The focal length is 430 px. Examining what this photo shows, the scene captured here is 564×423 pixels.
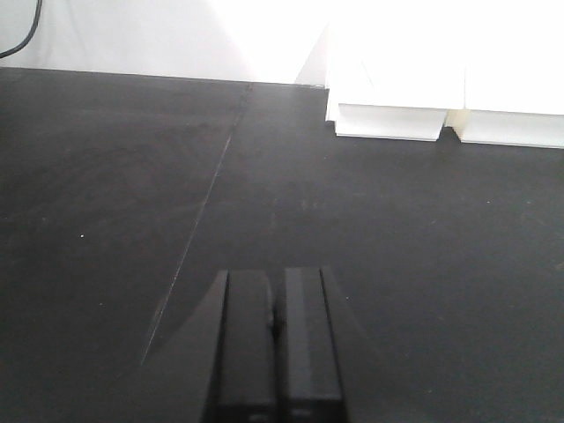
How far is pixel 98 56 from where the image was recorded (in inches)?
29.84

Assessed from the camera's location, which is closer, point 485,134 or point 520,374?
point 520,374

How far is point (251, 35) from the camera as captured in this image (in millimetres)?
717

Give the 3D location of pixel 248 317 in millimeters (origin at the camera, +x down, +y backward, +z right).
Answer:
(27, -93, -5)

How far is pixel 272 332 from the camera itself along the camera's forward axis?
89 millimetres

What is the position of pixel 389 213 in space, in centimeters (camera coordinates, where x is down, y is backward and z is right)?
(2.0, -42.3, 11.3)

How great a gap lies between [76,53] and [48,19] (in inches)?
2.58

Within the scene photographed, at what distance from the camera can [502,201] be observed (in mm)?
446

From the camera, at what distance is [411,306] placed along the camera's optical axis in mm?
323

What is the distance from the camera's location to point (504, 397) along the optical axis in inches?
10.35

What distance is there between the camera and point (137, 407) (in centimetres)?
6.4

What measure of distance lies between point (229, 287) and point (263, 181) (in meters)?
0.366

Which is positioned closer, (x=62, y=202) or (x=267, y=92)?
(x=62, y=202)

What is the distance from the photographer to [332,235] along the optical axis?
39.2 centimetres

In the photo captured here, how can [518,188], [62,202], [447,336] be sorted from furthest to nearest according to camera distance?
[518,188]
[62,202]
[447,336]

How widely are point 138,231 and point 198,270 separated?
0.258ft

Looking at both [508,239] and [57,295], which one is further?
[508,239]

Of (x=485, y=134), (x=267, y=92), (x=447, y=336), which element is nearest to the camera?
(x=447, y=336)

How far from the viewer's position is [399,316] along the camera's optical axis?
0.314m

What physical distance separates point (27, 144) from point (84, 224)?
0.204 m

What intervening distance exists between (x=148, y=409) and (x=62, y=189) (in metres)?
0.432

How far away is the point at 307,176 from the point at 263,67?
334 mm

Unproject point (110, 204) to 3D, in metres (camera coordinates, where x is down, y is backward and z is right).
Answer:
(0.011, -0.426, -0.160)
